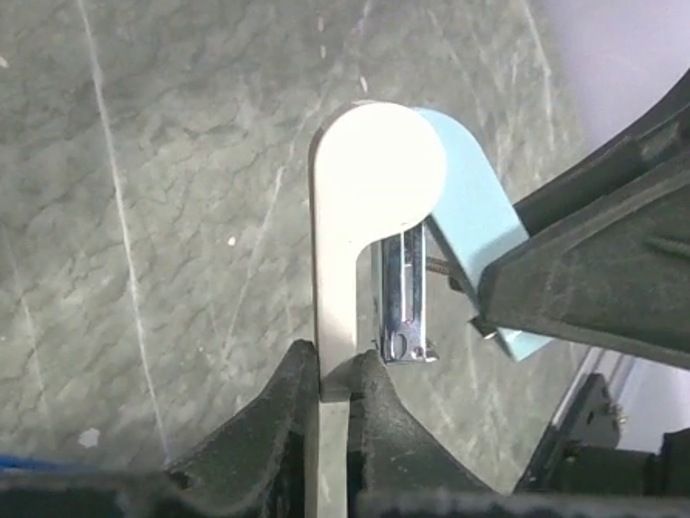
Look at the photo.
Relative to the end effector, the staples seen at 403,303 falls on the right.
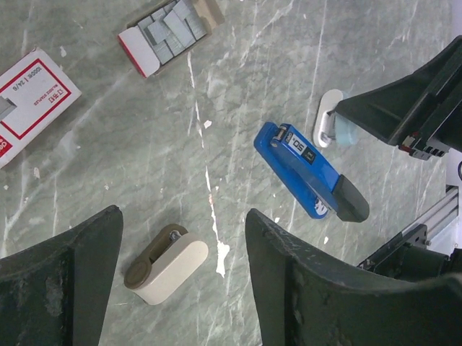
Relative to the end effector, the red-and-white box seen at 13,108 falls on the left.
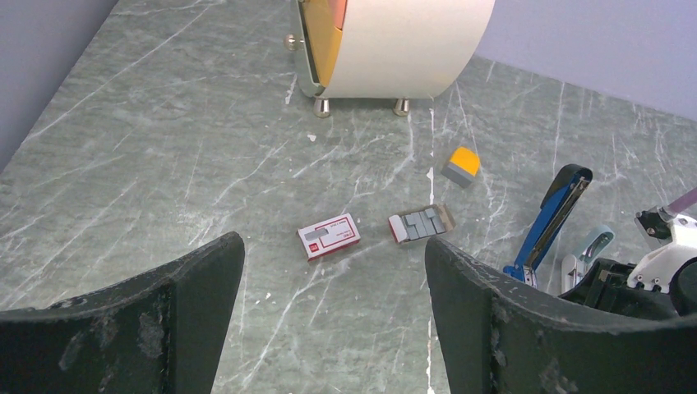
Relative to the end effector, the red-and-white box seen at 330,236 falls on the left.
